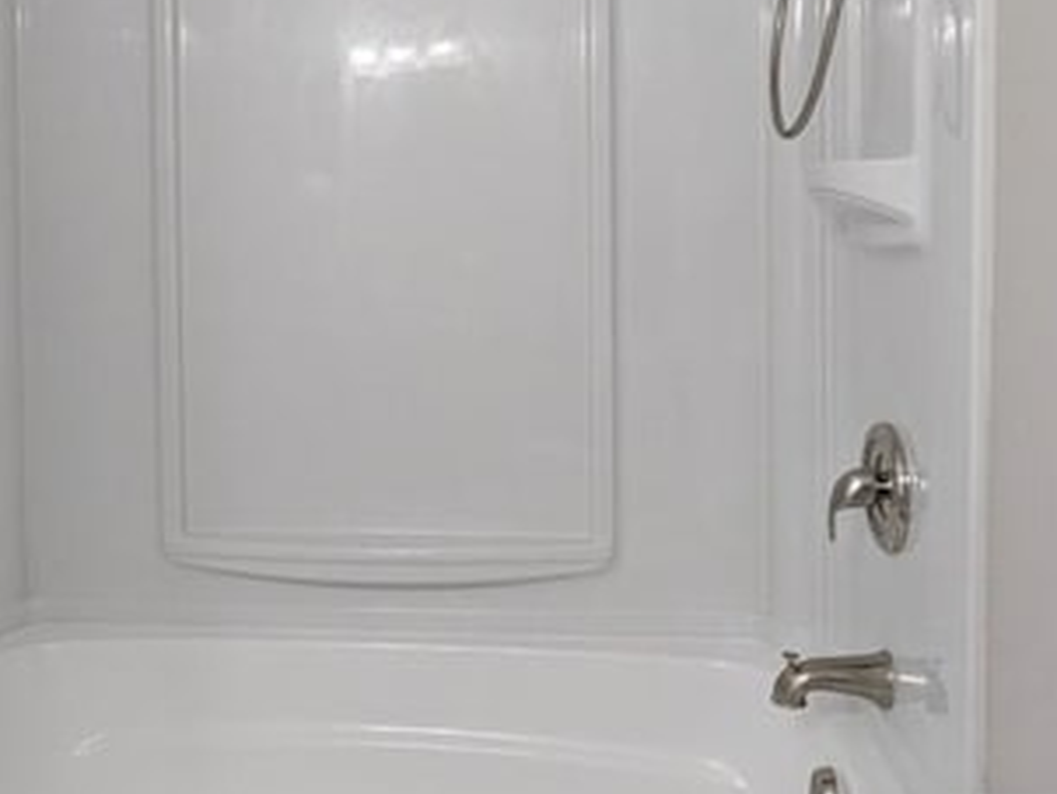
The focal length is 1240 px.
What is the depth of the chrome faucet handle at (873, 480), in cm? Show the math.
Opposite edges: (899, 428), (871, 539)
Physical size ~ 14.1 cm
Apparent size = sqrt((899 - 871)**2 + (539 - 428)**2) = 114 px
Depth = focal length * physical size / apparent size = 1240 * 14.1 / 114 = 153.4 cm
